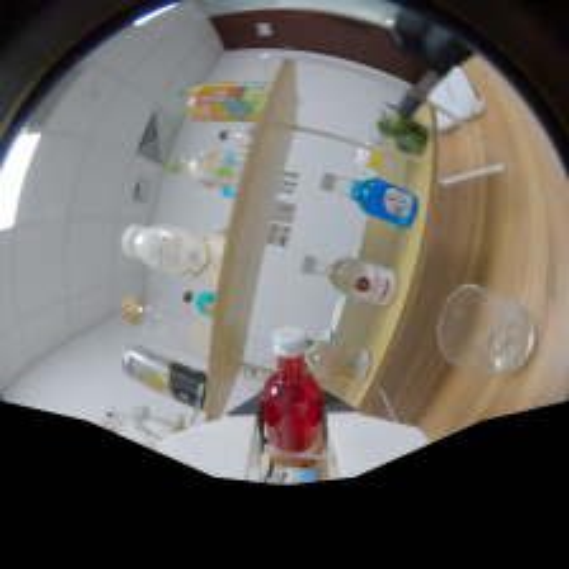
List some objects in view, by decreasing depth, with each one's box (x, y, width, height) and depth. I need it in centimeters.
1. black labeled bottle: [122, 345, 86, 64]; 24.2 cm
2. glass bottle cork stopper: [122, 295, 23, 30]; 23.5 cm
3. wooden shelf: [206, 61, 91, 361]; 20.8 cm
4. wooden shelf: [328, 107, 106, 302]; 20.7 cm
5. white plastic bottle: [122, 226, 104, 58]; 20.2 cm
6. pale yellow liquor bottle: [302, 257, 97, 48]; 19.9 cm
7. blue liquid bottle: [320, 173, 99, 56]; 18.2 cm

